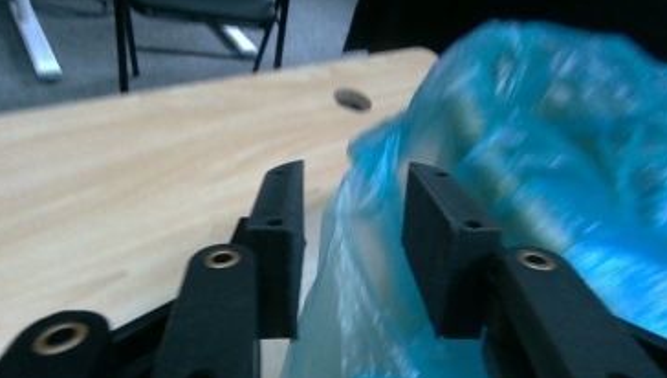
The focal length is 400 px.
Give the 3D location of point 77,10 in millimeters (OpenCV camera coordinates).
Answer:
(-1054, -737, 1578)

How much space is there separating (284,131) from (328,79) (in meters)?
0.138

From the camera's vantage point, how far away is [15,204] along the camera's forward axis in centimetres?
27.6

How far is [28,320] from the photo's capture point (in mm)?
228

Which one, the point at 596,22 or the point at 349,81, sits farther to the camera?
the point at 596,22

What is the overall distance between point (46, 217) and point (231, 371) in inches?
11.73

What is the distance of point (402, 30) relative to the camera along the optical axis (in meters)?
1.480

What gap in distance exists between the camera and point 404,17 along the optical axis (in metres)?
1.443

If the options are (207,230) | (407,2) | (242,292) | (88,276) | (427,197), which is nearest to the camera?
(242,292)

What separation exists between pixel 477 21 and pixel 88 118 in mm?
1255

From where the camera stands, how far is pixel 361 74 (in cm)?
55.4

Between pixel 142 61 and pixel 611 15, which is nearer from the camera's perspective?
pixel 611 15

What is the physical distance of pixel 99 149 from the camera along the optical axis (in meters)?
0.332

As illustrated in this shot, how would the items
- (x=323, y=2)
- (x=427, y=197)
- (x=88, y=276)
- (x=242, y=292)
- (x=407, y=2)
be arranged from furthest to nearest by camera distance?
(x=323, y=2), (x=407, y=2), (x=88, y=276), (x=427, y=197), (x=242, y=292)

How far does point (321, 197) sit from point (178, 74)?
1296 mm

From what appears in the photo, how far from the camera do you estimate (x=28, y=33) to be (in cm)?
132.4

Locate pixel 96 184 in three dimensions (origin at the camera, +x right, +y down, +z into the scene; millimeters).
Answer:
(-188, -4, 306)

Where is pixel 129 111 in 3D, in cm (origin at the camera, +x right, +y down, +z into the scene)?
(-19.8, -7.5, 37.6)

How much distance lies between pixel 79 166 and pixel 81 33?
59.67 inches

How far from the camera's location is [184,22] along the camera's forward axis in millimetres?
1708

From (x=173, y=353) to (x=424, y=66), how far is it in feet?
2.072

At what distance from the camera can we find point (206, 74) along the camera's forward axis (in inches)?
58.82

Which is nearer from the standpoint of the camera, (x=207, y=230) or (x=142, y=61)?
(x=207, y=230)
